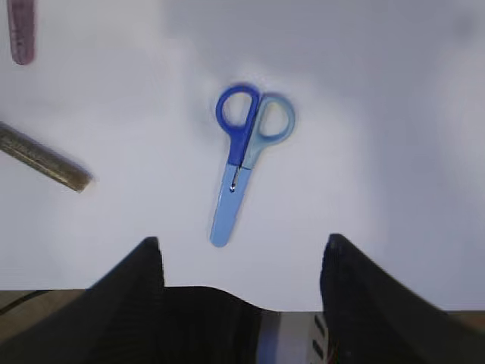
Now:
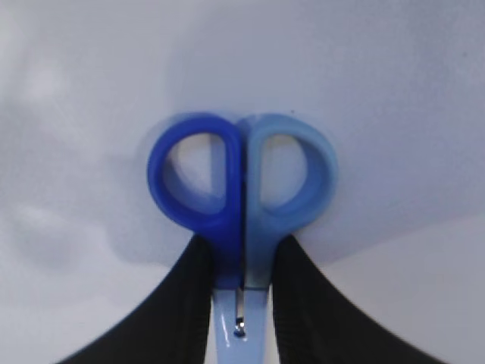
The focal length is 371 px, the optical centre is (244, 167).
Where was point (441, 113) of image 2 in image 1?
[336, 104]
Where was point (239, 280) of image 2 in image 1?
[239, 162]
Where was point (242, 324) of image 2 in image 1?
[233, 187]
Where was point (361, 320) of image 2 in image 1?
on the gripper
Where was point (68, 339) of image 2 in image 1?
[150, 181]
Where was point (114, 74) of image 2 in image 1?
[211, 60]
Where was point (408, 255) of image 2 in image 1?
[317, 171]
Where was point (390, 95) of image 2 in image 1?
[316, 92]
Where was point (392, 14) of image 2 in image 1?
[320, 60]
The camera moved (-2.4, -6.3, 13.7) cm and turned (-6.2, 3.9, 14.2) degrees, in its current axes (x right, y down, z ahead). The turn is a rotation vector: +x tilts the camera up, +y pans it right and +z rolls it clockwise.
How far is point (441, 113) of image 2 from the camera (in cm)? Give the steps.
Match in image 1: (336, 104)
Lens distortion: small
Without the rotation = (336, 104) rotated by (6.2, -3.9, -14.2) degrees = (289, 45)
Disparity in x = 289 - 441 = -152 px
Pixels from centre = 289 - 244 = 45 px
Depth = (focal length * move right - pixels from centre * move ahead) / disparity = (371 * (-2.4) - 45 * 13.7) / (-152) = (-890.4 - 616.5) / (-152) = -1506.9 / (-152) = 9.9 cm
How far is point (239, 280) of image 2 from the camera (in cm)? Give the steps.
Match in image 1: (239, 162)
Lens distortion: small
Without the rotation = (239, 162) rotated by (6.2, -3.9, -14.2) degrees = (208, 126)
Disparity in y = 126 - 280 = -154 px
Pixels from centre = 126 - 167 = -41 px
Depth = (focal length * move down - pixels from centre * move ahead) / disparity = (371 * (-6.3) - (-41) * 13.7) / (-154) = (-2337.3 - (-561.7)) / (-154) = -1775.6 / (-154) = 11.5 cm
